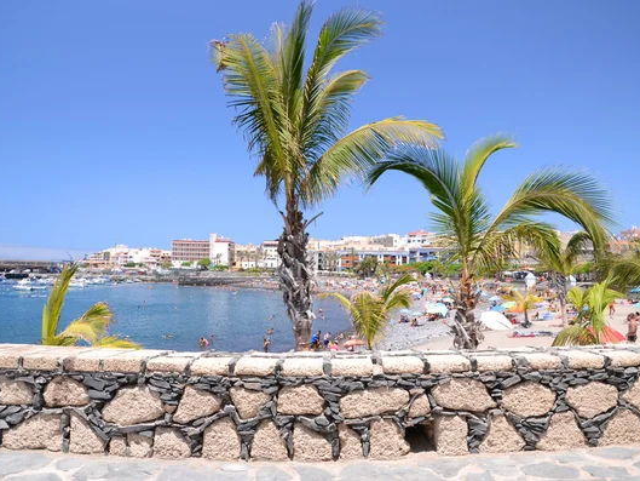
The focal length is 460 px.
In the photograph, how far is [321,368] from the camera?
339 cm

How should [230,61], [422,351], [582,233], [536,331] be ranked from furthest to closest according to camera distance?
[536,331] → [582,233] → [230,61] → [422,351]

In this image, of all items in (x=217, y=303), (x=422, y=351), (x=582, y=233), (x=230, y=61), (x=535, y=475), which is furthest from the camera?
(x=217, y=303)

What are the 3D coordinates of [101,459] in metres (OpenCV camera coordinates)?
(-1.65, 1.65, 3.44)

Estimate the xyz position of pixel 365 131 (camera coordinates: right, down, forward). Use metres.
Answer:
(0.62, -1.48, 6.22)

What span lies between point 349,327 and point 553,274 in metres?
23.7

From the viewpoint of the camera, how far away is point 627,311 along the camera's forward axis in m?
35.7

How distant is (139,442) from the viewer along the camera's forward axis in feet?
11.4

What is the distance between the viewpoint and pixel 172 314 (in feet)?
180

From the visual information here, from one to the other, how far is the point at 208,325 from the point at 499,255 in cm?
4128

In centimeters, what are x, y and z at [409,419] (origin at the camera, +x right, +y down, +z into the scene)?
(68, 136, 349)

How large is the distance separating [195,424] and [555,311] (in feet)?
125

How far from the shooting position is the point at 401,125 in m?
6.01

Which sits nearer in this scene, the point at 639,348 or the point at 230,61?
the point at 639,348

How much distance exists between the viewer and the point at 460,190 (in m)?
6.14

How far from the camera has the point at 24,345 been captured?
4.11m

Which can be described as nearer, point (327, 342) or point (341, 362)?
point (341, 362)

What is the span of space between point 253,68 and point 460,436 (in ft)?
16.4

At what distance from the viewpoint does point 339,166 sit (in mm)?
6373

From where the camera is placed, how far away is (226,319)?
166ft

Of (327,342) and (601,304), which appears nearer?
(601,304)

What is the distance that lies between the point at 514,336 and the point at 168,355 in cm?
2502

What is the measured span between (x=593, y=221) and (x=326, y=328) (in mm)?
37930
